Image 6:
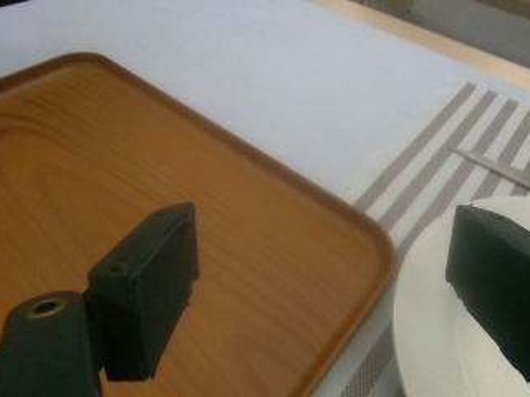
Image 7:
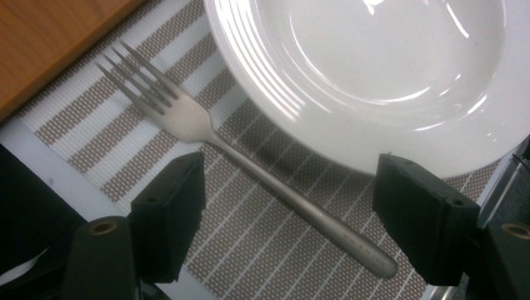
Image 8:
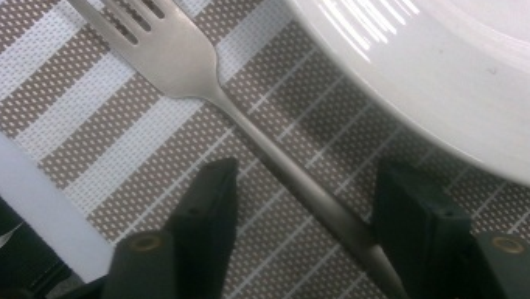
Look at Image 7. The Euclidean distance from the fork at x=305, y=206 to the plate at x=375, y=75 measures 0.095 meters.
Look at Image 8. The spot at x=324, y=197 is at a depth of 0.108 meters.
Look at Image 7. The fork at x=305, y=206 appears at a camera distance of 0.153 meters.
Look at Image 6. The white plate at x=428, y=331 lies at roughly 0.179 meters from the camera.
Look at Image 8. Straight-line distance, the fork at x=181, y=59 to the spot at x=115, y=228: 0.058 meters.
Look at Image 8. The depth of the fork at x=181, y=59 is 0.109 meters.
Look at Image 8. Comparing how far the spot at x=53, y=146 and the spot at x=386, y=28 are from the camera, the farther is the spot at x=53, y=146.
